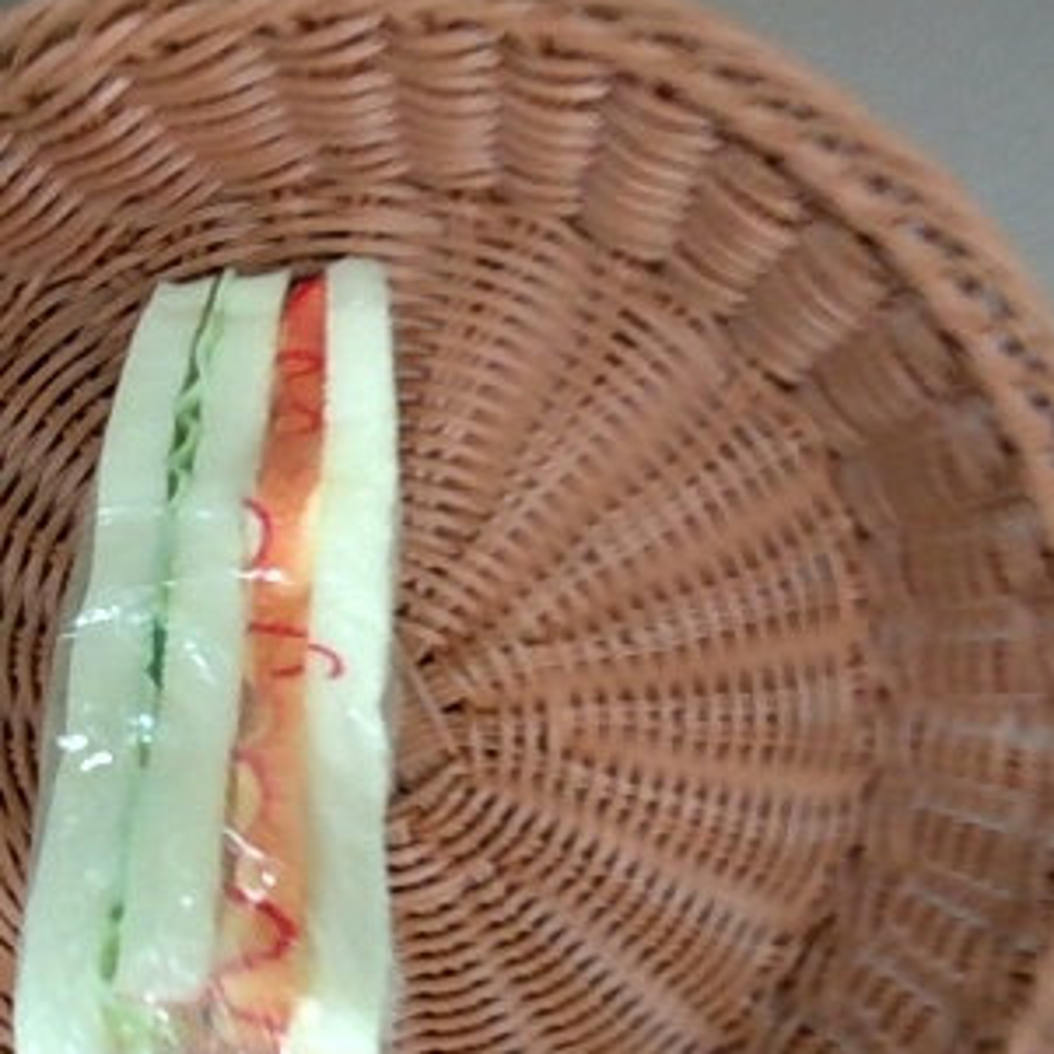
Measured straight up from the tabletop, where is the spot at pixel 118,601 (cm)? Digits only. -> 6.9
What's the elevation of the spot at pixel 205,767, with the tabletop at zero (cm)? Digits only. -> 8.1
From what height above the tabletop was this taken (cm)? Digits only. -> 27.4
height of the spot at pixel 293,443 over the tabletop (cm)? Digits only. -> 5.2
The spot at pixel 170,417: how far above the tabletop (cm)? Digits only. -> 4.8
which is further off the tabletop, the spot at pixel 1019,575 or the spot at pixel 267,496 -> spot at pixel 267,496
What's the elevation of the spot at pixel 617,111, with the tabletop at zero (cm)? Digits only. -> 2.3
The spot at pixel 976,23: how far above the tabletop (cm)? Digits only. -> 0.0
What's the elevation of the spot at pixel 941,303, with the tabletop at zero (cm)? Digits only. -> 3.2
